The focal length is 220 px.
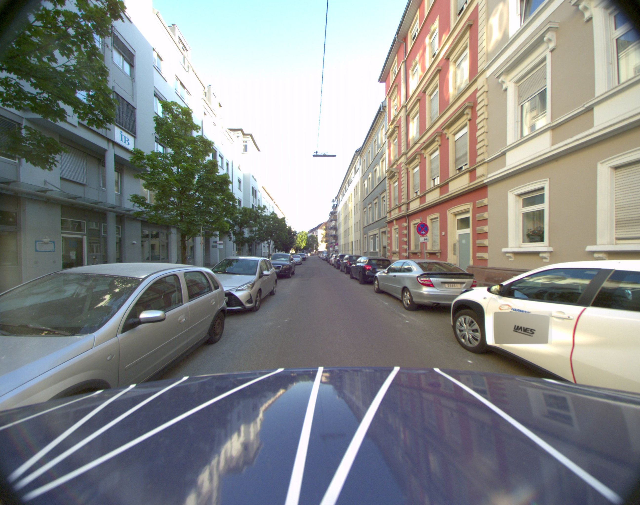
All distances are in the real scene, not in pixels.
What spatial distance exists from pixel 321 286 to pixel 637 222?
9.64 meters

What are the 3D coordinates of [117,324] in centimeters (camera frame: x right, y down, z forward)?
(-198, 68, 219)

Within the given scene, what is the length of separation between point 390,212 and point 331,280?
8920 mm

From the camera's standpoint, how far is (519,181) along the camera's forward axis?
7433 mm

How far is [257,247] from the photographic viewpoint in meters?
41.0

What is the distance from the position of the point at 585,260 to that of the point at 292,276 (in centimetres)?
1443

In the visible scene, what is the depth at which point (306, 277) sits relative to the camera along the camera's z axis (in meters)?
15.7

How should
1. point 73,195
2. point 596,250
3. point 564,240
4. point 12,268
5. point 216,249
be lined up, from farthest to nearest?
point 216,249 → point 73,195 → point 12,268 → point 564,240 → point 596,250

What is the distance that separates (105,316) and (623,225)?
9431mm

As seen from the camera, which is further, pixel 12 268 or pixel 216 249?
pixel 216 249

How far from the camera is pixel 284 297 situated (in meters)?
8.92

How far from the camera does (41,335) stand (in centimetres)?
196

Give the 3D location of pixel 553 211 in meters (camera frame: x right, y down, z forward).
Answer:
(6.56, -1.23, 6.34)

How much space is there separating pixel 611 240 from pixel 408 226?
1085 centimetres

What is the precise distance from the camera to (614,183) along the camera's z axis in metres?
5.17

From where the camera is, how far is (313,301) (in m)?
7.80

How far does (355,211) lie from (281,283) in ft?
79.7

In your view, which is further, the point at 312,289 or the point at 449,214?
the point at 449,214

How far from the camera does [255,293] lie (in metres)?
6.19

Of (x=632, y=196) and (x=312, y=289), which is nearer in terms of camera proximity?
(x=632, y=196)

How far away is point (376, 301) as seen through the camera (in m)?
7.93

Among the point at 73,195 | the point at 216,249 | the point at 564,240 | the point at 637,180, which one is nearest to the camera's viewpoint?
the point at 637,180

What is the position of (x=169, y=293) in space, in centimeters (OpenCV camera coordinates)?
(-197, 50, 292)
